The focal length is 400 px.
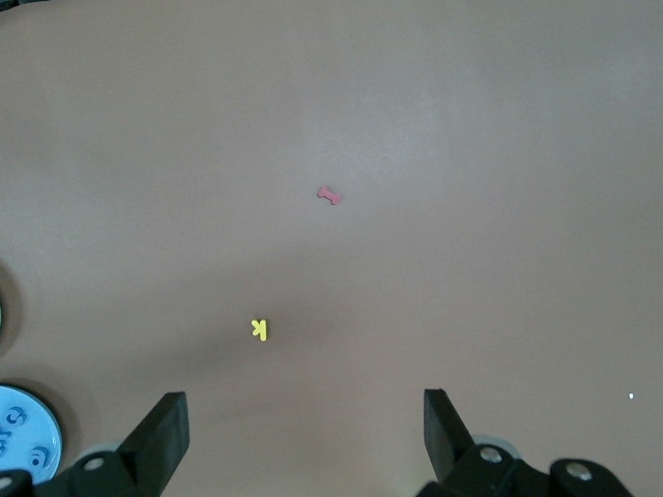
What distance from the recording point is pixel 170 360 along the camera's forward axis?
0.64 meters

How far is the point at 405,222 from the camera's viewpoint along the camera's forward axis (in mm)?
623

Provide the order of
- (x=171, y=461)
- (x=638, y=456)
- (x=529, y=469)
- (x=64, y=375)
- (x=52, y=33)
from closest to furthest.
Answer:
1. (x=529, y=469)
2. (x=171, y=461)
3. (x=52, y=33)
4. (x=64, y=375)
5. (x=638, y=456)

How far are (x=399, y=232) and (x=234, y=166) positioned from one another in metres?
0.27

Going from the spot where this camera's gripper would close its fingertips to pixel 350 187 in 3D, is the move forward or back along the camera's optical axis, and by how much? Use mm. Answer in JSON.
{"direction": "forward", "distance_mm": 451}

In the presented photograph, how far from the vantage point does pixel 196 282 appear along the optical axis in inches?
24.70

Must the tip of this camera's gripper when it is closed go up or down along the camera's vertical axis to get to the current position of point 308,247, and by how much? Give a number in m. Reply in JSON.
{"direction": "up", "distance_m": 0.063}

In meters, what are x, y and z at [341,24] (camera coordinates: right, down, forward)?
(0.011, -0.332, 0.584)

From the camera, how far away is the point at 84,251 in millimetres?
616

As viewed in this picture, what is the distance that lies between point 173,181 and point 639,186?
72.4 cm

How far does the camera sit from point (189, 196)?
610mm

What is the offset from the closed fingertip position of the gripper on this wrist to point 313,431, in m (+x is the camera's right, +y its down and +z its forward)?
(-0.023, 0.241, 0.498)

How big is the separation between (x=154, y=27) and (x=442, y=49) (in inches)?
16.68

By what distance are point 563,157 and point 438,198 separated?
202 millimetres

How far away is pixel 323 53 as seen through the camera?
1.932 ft

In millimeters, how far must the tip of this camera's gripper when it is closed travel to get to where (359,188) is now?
479

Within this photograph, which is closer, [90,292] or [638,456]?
[90,292]

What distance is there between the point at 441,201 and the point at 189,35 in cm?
44.9

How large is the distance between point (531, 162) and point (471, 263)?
18.1 cm

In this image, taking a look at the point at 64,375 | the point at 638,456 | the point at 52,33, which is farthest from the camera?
the point at 638,456

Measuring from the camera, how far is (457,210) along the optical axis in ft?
2.04

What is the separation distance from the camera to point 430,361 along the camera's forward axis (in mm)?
652

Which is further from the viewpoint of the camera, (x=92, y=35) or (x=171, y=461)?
(x=92, y=35)

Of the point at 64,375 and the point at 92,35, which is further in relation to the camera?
the point at 64,375

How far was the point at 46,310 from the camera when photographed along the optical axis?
0.63 meters

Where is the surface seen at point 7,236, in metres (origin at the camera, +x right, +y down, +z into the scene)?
(-0.501, -0.021, 0.610)

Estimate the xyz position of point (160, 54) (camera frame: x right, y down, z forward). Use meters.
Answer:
(-0.255, -0.288, 0.584)
